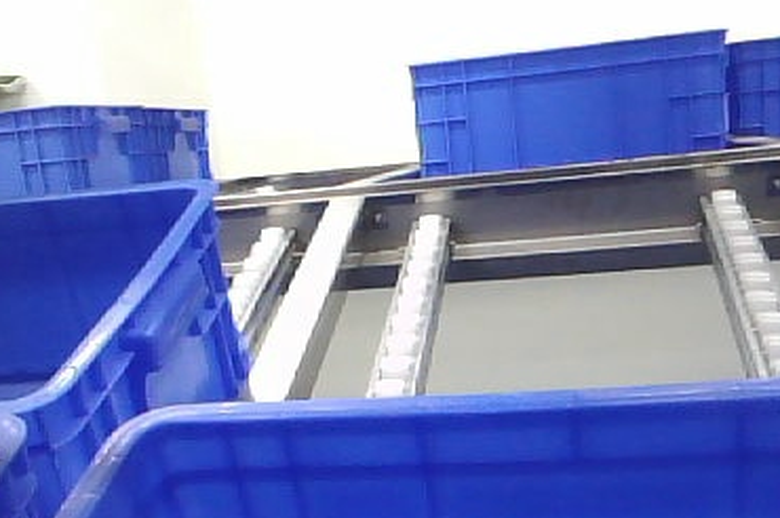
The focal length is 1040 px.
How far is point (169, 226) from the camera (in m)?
0.809
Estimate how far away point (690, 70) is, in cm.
142.7
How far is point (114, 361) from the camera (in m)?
0.599
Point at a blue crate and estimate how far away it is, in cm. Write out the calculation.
Location: (622, 100)
Edge pixels: (419, 121), (723, 89)
Span in pixels = sqrt((723 - 419)^2 + (121 - 89)^2) = 306 px
True span ≈ 42.0 cm
Distance from the camera = focal length * true span / span in pixels = 1040 * 42.0 / 306 = 142.7 cm
